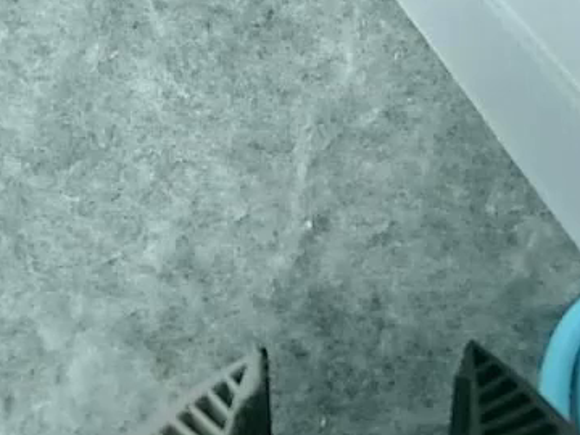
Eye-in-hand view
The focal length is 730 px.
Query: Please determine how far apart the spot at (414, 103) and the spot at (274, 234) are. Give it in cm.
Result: 4.9 cm
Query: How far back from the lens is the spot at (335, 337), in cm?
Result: 16.9 cm
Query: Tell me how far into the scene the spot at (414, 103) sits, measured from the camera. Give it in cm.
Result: 18.7 cm
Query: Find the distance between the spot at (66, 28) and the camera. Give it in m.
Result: 0.197 m
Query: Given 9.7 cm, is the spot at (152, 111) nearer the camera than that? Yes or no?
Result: No
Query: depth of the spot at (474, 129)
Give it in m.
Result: 0.182 m
